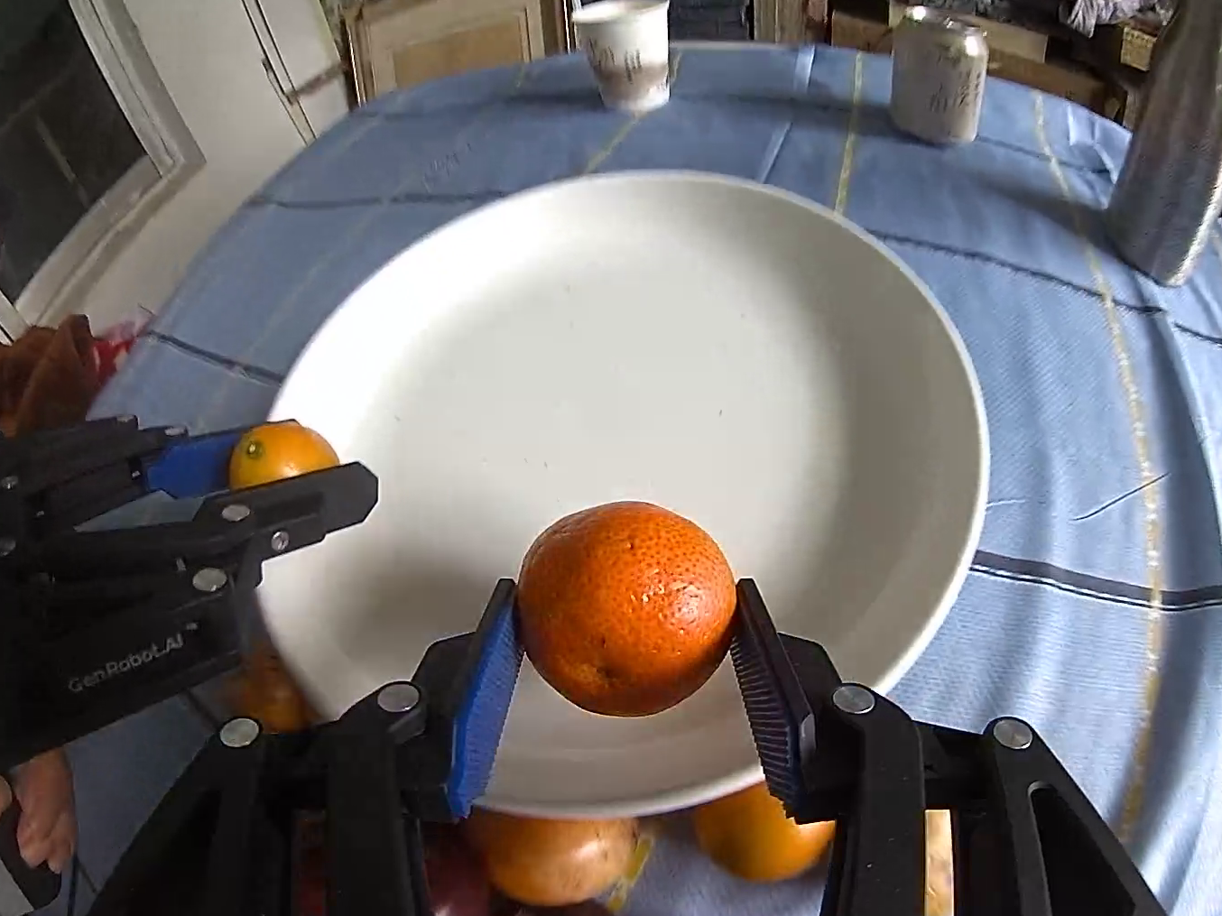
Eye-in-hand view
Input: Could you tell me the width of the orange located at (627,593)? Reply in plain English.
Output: 4.3 cm, roughly.
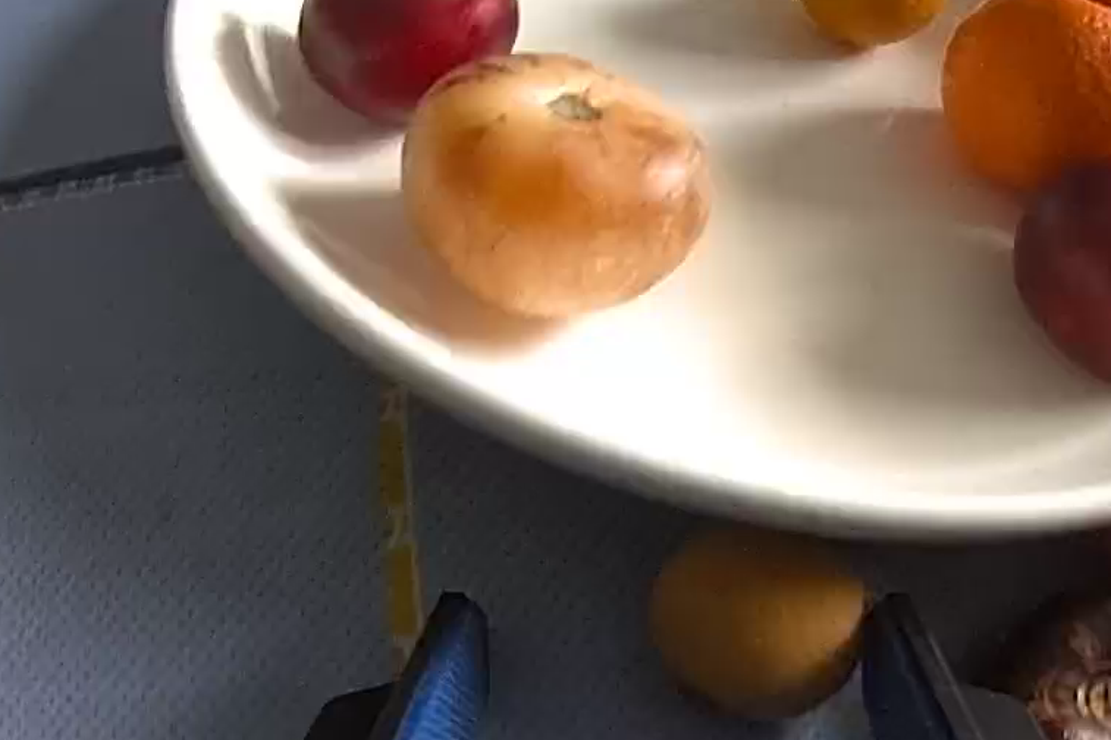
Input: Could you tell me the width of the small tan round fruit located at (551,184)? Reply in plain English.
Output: 4.4 cm, roughly.
